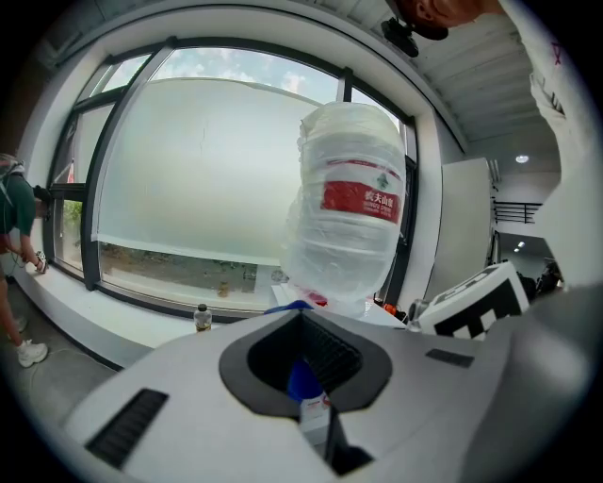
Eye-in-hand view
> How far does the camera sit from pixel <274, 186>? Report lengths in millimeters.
The depth is 830 millimeters.
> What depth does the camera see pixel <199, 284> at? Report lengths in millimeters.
Maybe 900 millimeters.
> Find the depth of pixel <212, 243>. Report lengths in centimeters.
It's about 76.4 centimeters away.
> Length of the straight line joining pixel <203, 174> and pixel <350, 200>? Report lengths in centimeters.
Estimated: 85.7 centimeters.
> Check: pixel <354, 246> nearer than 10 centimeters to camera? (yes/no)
no
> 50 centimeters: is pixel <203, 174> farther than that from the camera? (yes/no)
yes
